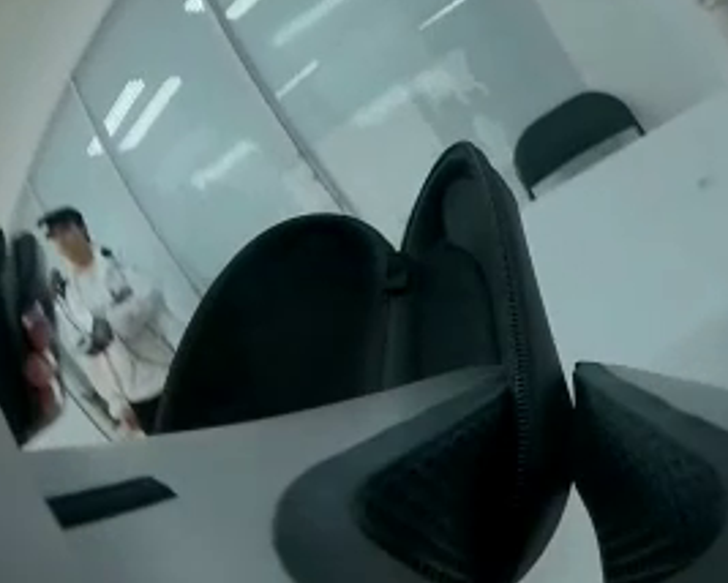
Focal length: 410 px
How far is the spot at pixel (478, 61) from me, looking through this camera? 1.26m
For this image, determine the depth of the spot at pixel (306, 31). 1.48m
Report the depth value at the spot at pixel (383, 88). 1.47m
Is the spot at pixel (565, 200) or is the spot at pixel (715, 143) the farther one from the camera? The spot at pixel (565, 200)
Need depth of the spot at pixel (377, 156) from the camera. 1.63m
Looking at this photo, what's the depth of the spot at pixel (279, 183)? 1.90m
